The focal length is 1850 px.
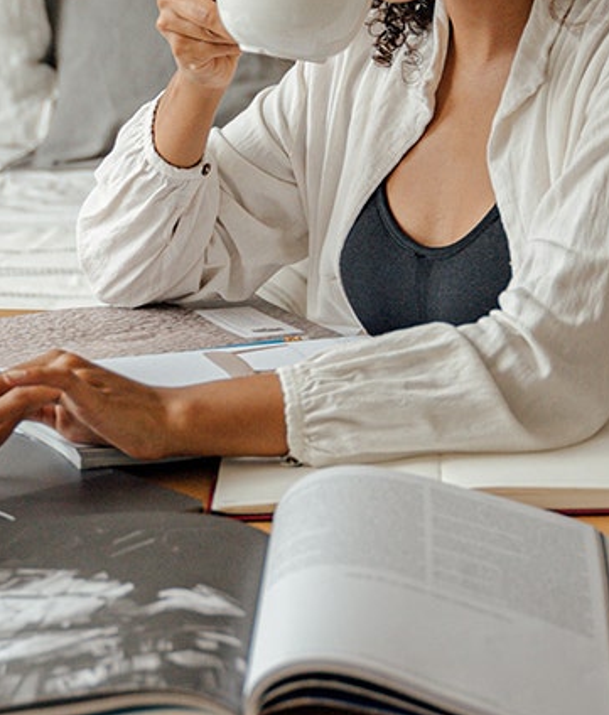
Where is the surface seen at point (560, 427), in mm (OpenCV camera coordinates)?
(154, 42, 1120)

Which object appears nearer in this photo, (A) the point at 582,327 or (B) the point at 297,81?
(A) the point at 582,327

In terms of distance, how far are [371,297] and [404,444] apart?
15.0 inches

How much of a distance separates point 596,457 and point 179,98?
0.55m

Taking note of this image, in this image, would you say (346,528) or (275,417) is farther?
(275,417)

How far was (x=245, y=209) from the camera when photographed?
5.18 ft

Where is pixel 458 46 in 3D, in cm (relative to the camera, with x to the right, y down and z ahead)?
(13, -26, 153)

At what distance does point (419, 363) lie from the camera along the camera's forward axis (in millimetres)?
1145

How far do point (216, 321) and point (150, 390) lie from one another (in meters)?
0.32

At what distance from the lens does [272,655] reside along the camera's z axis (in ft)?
2.63

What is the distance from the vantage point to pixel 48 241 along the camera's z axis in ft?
8.00

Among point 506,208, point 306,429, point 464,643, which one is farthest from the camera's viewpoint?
point 506,208

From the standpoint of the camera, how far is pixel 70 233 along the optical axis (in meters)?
2.46

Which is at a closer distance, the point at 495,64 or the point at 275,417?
the point at 275,417

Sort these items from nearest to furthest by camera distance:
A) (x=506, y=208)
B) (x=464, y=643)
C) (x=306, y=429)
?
(x=464, y=643), (x=306, y=429), (x=506, y=208)

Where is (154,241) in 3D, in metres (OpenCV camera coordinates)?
(-0.12, -0.09, 1.48)

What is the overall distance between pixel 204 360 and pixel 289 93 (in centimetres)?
41

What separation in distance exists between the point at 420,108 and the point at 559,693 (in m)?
0.79

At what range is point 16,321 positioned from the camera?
139 centimetres

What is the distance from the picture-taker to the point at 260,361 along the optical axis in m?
1.25

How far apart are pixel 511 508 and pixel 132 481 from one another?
25 centimetres

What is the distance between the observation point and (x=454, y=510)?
932 mm

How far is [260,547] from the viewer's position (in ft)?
3.12
